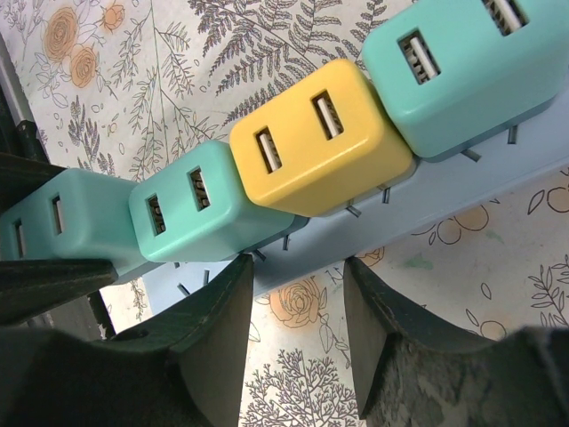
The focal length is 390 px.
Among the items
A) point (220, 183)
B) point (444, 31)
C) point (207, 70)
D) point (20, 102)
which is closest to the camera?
point (444, 31)

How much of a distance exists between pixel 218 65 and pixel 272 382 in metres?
0.16

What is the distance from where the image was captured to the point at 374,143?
8.7 centimetres

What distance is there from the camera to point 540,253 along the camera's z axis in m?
0.13

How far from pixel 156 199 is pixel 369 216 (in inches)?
2.75

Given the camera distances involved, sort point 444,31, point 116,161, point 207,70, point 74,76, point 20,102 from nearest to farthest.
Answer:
point 444,31 < point 207,70 < point 116,161 < point 74,76 < point 20,102

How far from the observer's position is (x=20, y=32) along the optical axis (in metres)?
0.31

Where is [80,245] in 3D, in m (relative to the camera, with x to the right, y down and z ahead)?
(-0.057, 0.009, 0.109)

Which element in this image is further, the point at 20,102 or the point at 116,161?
the point at 20,102

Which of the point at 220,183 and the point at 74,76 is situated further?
the point at 74,76

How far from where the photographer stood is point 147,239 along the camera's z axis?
11.7 cm

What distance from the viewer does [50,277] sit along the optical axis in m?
0.11

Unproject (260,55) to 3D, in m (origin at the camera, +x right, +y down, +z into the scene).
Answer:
(-0.012, -0.079, 0.193)

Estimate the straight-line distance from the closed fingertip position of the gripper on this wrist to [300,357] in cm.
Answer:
4.9

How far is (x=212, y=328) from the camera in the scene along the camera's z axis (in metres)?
0.08

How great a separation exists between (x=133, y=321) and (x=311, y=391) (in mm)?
114

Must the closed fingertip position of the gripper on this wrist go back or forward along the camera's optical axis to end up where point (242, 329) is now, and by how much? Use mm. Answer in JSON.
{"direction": "back", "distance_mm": 36}

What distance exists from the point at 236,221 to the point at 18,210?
0.234 feet

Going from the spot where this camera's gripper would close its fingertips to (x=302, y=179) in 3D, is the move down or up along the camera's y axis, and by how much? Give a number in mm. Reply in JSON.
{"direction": "up", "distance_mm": 28}

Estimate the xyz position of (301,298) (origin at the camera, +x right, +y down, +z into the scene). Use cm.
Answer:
(0.8, 3.8, 17.2)

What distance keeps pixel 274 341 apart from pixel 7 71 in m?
0.30

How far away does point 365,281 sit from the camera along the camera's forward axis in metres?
0.11

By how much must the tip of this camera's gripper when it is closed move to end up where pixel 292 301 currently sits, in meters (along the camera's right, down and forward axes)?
(-0.002, 0.020, 0.025)

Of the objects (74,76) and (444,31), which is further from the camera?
(74,76)

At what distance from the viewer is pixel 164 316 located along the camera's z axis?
0.09m

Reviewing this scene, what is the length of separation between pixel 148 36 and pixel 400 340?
23.4cm

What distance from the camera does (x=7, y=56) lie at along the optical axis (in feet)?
1.04
